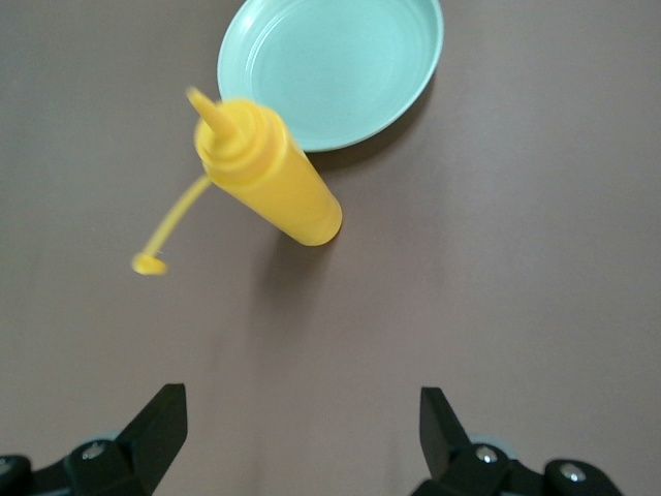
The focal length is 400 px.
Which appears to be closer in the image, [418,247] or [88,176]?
[418,247]

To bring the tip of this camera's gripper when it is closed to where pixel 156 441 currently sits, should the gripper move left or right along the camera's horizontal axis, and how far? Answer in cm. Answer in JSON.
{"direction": "left", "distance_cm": 4.5}

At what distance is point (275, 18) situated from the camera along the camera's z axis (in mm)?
381

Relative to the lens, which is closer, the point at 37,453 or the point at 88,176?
the point at 37,453

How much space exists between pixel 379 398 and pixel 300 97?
261 mm

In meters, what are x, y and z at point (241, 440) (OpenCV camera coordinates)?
(-0.069, 0.144, 0.301)

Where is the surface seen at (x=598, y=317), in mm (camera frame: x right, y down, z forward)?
(178, 46, 266)

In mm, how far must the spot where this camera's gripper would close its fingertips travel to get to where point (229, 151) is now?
113

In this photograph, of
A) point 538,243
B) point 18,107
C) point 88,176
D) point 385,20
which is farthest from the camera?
point 18,107

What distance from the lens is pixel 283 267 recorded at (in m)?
0.328

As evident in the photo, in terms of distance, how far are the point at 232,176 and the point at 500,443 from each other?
237 mm

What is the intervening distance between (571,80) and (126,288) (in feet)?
1.351

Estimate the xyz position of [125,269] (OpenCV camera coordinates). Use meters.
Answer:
(-0.190, 0.018, 0.365)

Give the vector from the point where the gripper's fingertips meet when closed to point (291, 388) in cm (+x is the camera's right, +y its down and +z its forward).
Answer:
(-2.0, 4.5, 13.8)

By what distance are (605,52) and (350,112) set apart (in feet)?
0.664

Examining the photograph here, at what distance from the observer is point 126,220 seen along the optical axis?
0.378 meters

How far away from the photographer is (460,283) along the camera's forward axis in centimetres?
29.2

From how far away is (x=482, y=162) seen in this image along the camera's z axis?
30.9cm

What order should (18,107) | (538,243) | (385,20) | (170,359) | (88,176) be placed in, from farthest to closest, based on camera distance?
(18,107) → (88,176) → (385,20) → (170,359) → (538,243)

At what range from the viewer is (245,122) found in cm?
18.7

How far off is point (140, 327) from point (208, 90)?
23.3 cm

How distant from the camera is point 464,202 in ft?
1.002

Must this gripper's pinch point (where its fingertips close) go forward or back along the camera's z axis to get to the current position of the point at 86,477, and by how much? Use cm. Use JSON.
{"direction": "back", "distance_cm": 6.8}

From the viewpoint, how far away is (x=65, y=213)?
398 mm

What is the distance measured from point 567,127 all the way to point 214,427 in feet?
1.163

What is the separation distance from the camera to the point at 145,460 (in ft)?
0.383

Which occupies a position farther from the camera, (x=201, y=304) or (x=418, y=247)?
(x=201, y=304)
